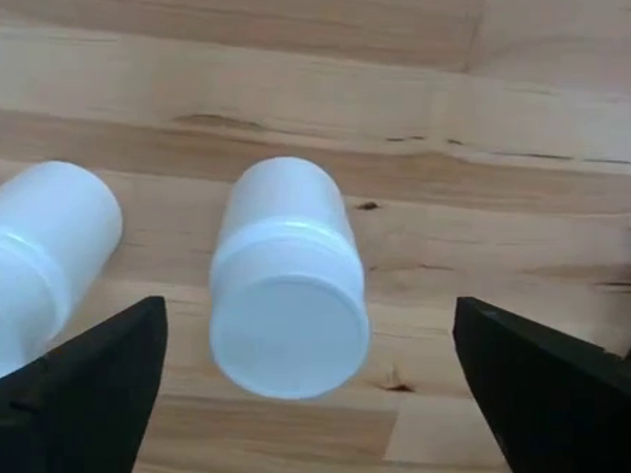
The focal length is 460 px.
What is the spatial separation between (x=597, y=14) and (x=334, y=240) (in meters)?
0.106

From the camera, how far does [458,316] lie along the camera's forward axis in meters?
0.110

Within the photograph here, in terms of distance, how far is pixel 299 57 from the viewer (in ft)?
0.455

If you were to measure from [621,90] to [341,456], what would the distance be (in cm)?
18.6

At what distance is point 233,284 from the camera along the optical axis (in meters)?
0.097

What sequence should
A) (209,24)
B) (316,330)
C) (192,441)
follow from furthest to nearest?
(192,441) > (209,24) > (316,330)

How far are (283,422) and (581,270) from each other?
13.8 cm

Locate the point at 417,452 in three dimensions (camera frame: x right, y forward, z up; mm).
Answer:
(48, 225, -103)

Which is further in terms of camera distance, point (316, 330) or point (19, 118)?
point (19, 118)

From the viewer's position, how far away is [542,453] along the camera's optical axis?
8.2cm

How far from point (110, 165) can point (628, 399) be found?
0.480 ft

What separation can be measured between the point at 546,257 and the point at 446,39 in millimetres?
90

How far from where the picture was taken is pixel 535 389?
83 mm

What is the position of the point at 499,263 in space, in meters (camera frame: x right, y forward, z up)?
(0.068, 0.178, -0.010)

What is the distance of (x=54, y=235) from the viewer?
0.381ft

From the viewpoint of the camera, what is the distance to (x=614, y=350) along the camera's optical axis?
202 millimetres

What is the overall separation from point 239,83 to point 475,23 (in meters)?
0.072

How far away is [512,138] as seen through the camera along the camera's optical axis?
6.15 inches

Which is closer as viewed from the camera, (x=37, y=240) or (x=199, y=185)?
(x=37, y=240)

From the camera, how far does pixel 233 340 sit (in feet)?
0.324

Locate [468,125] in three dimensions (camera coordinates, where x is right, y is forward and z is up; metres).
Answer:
(0.049, 0.153, 0.036)

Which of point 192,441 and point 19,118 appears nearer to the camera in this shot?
point 19,118

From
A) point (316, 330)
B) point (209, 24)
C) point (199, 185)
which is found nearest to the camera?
point (316, 330)
